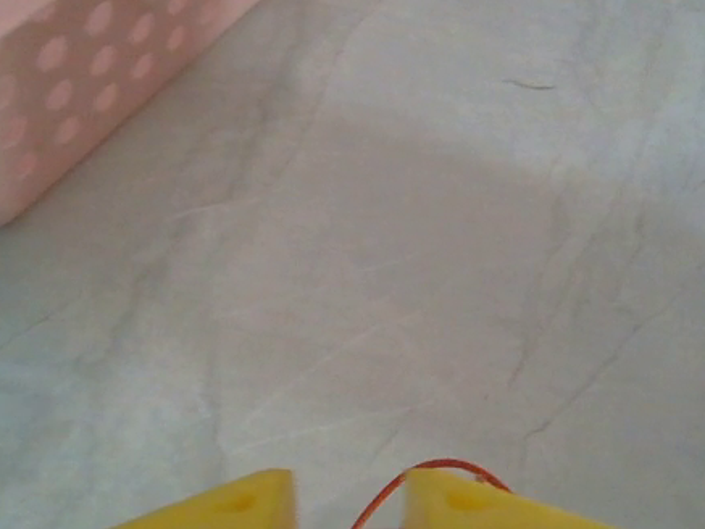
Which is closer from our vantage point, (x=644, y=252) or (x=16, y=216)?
(x=16, y=216)

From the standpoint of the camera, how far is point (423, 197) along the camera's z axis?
0.702 feet

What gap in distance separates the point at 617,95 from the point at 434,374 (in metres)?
0.146

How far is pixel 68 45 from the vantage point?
5.49 inches

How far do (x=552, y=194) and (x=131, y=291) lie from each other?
147mm

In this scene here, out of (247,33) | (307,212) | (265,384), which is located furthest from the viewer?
(247,33)

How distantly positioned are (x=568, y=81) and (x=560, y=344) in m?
0.112

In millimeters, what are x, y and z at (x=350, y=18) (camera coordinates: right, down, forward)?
(-1, -92, 237)

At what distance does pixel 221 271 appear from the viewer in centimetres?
18.6

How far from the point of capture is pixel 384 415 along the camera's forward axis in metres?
0.182

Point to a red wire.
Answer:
[379,497]

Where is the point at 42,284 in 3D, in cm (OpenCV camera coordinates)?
(-8.5, 0.6, 17.2)

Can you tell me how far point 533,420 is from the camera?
0.633 feet

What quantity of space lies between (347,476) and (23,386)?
3.47 inches

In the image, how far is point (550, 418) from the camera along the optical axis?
0.194 metres

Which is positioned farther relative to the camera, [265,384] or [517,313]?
[517,313]

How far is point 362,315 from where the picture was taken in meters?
0.192

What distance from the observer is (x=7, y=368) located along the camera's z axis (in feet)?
0.530
